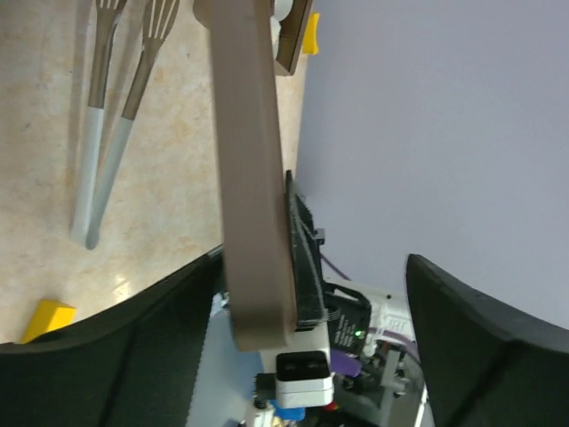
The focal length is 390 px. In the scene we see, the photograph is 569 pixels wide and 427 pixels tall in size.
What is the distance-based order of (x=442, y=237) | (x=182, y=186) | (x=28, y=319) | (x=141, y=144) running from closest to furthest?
(x=28, y=319)
(x=141, y=144)
(x=182, y=186)
(x=442, y=237)

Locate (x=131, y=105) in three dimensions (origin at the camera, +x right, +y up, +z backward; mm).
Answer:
(-164, 116, -424)

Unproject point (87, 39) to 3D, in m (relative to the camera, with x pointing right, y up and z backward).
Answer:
(-0.188, 0.166, -0.378)

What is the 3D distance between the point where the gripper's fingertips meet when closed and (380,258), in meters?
0.832

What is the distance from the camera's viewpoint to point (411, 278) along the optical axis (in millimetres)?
136

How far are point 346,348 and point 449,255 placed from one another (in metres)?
0.573

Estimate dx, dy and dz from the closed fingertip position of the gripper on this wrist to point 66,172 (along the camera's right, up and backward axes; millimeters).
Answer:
(-225, 60, -243)

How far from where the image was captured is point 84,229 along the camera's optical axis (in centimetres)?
40.4

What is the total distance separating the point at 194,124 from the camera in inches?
21.44

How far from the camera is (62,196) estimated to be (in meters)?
0.396

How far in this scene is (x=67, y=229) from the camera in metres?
0.410

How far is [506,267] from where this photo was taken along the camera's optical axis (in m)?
0.811

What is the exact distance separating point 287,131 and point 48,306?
1.823 feet

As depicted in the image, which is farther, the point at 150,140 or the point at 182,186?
the point at 182,186

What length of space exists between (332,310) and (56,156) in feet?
1.011

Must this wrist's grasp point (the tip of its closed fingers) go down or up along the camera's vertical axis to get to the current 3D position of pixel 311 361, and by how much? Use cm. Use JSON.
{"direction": "down", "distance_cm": 9.9}

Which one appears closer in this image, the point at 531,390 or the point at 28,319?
the point at 531,390

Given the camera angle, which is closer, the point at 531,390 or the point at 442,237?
the point at 531,390

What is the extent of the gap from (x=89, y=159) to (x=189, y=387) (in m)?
0.347

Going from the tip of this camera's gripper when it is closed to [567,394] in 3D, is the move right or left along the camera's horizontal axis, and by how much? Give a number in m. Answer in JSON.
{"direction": "right", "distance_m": 0.031}

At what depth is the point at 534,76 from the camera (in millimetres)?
693

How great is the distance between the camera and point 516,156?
2.441ft

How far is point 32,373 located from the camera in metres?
0.053

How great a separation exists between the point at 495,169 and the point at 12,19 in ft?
2.616

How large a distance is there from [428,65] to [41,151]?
705 millimetres

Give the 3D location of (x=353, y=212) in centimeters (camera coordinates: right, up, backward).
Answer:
(17.1, 0.3, -94.1)

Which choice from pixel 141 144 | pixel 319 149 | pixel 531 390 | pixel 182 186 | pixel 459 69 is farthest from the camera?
pixel 319 149
